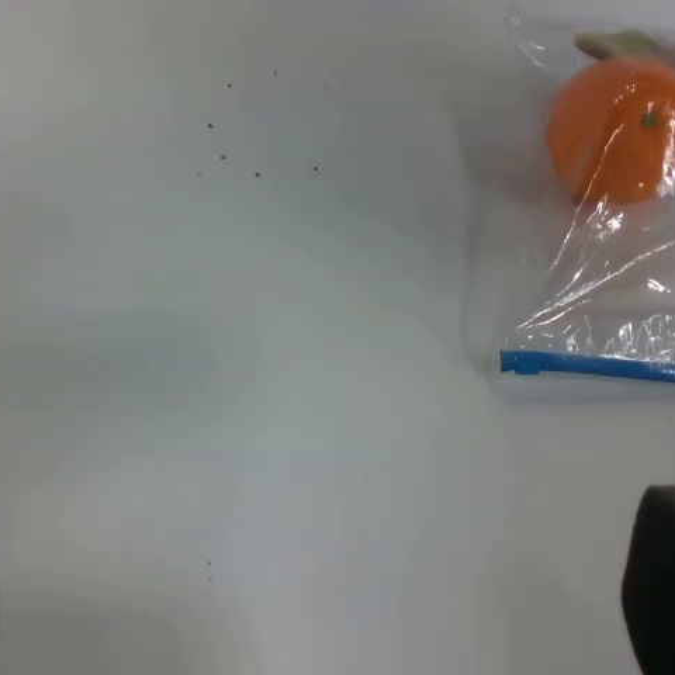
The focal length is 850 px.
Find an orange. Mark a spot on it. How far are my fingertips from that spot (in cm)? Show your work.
Where the fingertips would meet: pixel (309, 550), depth ≈ 12.4 cm
Orange: pixel (623, 125), depth ≈ 47.1 cm
Ahead = object depth − fingertip depth = 47.1 − 12.4 = 34.7 cm
Right of the fingertips ≈ 18.1 cm
Down from the fingertips ≈ -14.9 cm
Distance = √(ahead² + right² + down²) = √(34.7² + 18.1² + (-14.9)²) = 41.9 cm
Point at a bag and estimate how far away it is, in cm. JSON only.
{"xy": [623, 298], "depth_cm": 47.8}
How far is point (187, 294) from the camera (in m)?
0.465
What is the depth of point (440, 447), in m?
0.423
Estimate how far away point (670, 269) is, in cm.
48.8
